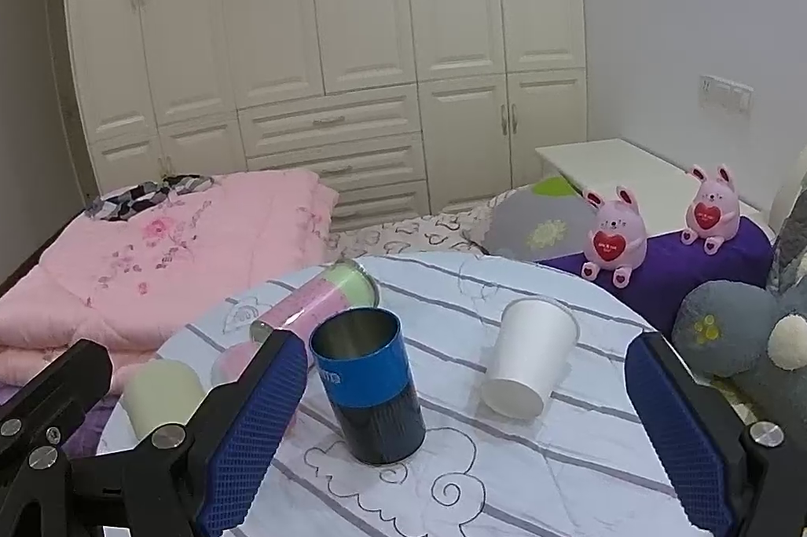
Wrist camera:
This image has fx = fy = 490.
Suppose the white paper cup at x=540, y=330 gets flicked horizontally so it leaves the picture as soon as possible. Does it go right or left?
A) left
B) right

B

To get the white paper cup centred in the shot as soon as possible, should the camera turn left or right?
A) right
B) left

A

